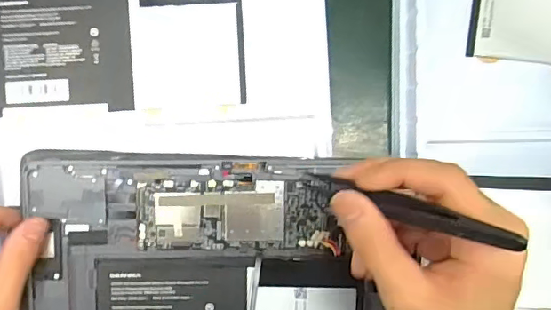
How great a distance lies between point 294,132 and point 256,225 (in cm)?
7.0

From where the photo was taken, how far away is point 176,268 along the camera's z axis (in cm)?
32.1

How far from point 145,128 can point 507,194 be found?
0.29 m

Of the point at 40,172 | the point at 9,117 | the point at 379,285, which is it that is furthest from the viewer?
the point at 9,117

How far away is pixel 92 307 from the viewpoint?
12.29 inches

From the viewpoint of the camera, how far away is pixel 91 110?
34.7cm

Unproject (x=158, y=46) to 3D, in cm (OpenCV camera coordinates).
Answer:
(-8.3, -7.6, 35.3)

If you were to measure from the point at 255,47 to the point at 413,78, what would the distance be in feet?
0.36

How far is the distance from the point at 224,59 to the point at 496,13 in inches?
7.33

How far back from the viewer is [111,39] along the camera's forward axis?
348 mm

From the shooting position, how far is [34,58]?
341mm

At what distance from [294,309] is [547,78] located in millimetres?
235

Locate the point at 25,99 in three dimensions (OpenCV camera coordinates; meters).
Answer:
(-0.176, -0.039, 0.341)

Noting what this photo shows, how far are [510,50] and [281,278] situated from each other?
0.22m

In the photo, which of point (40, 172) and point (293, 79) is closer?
point (40, 172)

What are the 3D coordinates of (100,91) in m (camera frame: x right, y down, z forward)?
(-0.123, -0.044, 0.347)

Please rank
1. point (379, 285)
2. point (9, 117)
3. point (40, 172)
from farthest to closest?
point (9, 117) → point (40, 172) → point (379, 285)

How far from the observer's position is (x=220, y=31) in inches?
14.14

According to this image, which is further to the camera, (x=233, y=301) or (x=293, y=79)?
(x=293, y=79)

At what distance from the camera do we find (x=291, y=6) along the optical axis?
0.36 metres

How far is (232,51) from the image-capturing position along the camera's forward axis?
36.0cm

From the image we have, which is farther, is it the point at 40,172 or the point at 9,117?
the point at 9,117

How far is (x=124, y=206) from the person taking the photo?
31.5 centimetres
